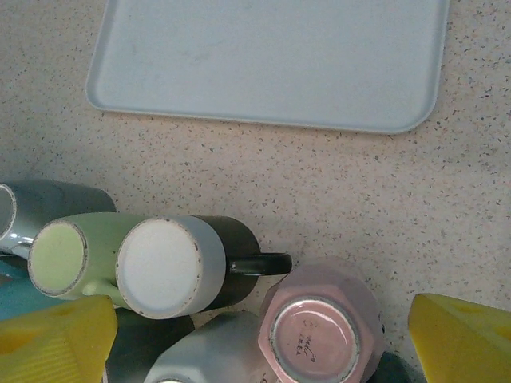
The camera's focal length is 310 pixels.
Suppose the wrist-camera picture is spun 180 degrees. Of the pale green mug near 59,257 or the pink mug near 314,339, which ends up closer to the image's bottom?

the pale green mug

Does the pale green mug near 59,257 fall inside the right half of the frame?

no

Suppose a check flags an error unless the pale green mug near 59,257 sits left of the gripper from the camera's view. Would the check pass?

yes

